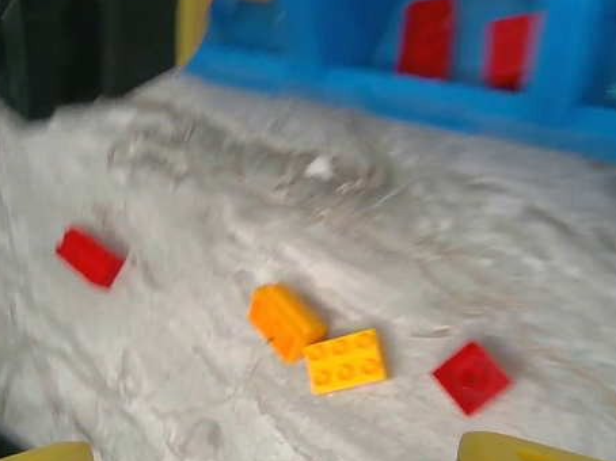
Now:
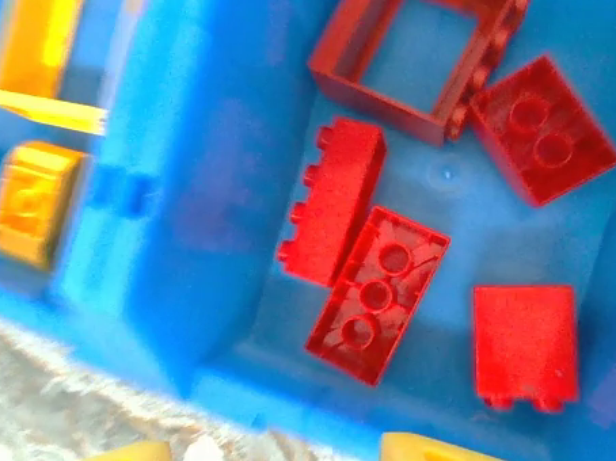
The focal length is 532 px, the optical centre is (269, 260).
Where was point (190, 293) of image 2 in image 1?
[330, 7]
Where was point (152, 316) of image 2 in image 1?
out of view
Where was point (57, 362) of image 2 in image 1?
[234, 127]
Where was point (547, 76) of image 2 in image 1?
out of view
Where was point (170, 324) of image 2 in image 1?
[319, 13]
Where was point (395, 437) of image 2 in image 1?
on the gripper
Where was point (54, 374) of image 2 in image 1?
[232, 133]
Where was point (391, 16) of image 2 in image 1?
out of view
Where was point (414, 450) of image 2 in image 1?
on the gripper
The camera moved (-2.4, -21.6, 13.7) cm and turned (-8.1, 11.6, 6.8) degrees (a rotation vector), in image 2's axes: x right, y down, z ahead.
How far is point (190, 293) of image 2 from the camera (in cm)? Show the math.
Match in image 1: (330, 7)
Lens distortion: small
Corrected for the turn = (330, 7) rotated by (8.1, -11.6, -6.8) degrees = (185, -93)
Parallax in y = -93 − 293 = -386 px
Pixels from centre = -93 − 260 = -353 px
Depth = (focal length × move down − pixels from centre × move ahead) ÷ parallax = (532 × (-21.6) − (-353) × 13.7) ÷ (-386) = (-11491.2 − (-4836.1)) ÷ (-386) = -6655.1 ÷ (-386) = 17.2 cm
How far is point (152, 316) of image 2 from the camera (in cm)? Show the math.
Match in image 1: out of view, so can't triangulate
Depth by eye ≈ 15.1 cm
